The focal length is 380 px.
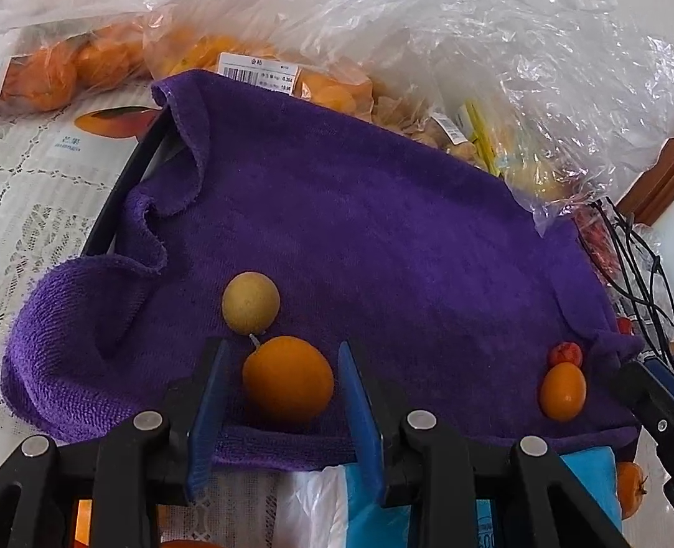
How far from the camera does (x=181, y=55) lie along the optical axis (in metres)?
0.213

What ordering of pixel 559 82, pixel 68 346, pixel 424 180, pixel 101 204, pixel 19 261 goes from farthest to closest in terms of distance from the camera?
pixel 424 180
pixel 559 82
pixel 101 204
pixel 19 261
pixel 68 346

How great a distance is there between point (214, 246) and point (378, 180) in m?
0.133

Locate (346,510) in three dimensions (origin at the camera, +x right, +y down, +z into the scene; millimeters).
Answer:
(4, 62, 87)

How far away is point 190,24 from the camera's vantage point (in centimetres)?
18.6

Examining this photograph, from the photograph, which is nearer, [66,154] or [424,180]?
[66,154]

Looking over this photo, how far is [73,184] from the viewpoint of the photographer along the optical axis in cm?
16.2

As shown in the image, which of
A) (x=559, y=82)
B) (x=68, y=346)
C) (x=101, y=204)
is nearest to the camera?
(x=68, y=346)

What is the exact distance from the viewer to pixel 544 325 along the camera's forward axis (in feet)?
0.831

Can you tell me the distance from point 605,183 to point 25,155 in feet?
1.161

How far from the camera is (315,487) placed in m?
0.103

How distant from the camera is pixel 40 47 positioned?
128 millimetres

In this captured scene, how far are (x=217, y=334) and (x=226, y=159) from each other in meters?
0.113

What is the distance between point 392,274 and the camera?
21.7cm

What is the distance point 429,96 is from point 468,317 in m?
0.165

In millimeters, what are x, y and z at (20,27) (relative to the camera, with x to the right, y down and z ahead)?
(-161, -129, 116)

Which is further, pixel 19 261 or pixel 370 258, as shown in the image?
pixel 370 258

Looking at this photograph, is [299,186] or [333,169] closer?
[299,186]

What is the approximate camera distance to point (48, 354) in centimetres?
8.8

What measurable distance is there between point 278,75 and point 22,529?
25.9 cm

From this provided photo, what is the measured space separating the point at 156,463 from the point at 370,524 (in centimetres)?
5.6

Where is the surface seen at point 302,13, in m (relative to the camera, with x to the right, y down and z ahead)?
(-0.016, -0.155, 0.190)

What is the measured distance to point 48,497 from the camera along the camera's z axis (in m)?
0.046
